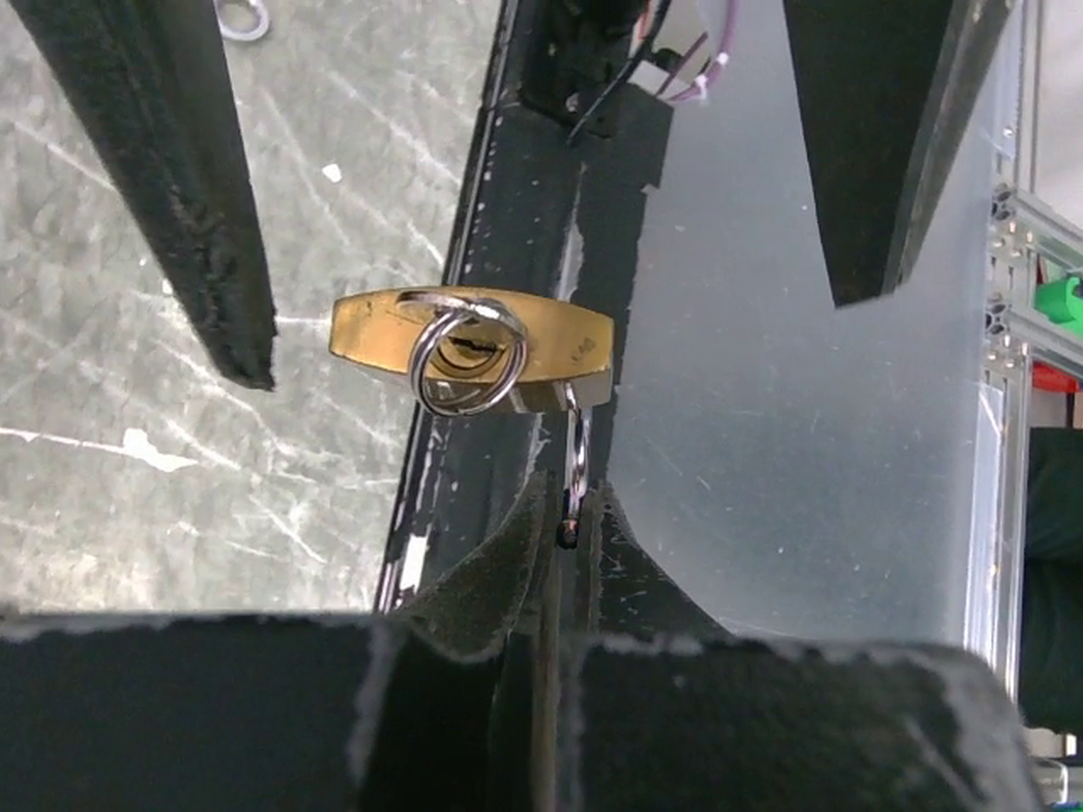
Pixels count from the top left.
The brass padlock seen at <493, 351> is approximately 17mm in width.
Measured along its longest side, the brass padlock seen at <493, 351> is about 37mm.
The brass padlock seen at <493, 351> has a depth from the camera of 95mm.
